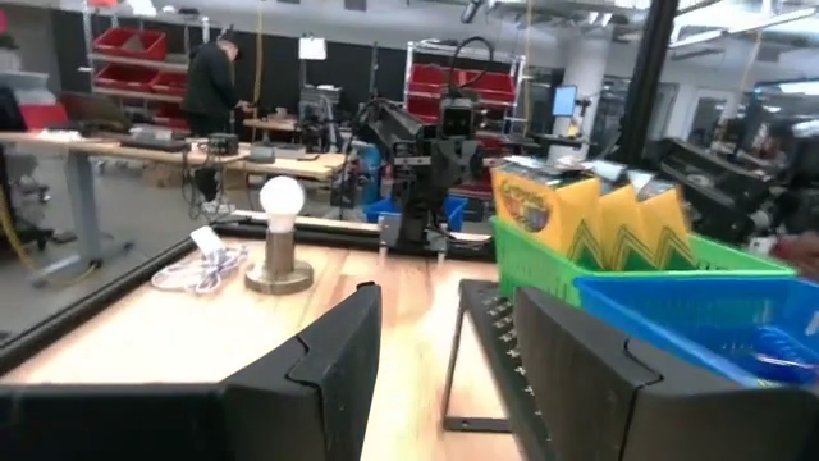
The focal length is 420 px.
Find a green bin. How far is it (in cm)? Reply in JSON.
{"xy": [532, 266], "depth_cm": 25.7}
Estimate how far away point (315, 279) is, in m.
0.627
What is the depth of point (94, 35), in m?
4.082
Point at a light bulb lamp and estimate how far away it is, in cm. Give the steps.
Location: (279, 275)
Endpoints: (278, 177), (278, 293)
Size in the image = 293 - 177 = 116 px
True size ~ 15.9 cm
Depth = focal length * true size / size in the image = 420 * 15.9 / 116 = 57.6 cm
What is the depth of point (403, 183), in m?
0.734
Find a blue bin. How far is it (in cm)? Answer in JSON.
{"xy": [721, 320], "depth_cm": 23.7}
